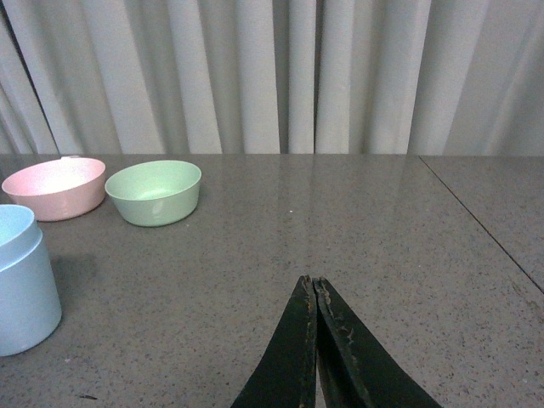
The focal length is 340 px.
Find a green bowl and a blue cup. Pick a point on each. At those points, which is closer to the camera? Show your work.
Green bowl: at (150, 189), depth ≈ 48.2 cm
Blue cup: at (31, 312), depth ≈ 24.9 cm
Depths: 24.9 < 48.2
Closer to the camera: blue cup
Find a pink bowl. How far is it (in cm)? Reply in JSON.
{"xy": [69, 195], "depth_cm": 41.1}
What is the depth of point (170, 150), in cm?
66.3
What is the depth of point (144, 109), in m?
0.60
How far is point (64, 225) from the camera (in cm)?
42.0
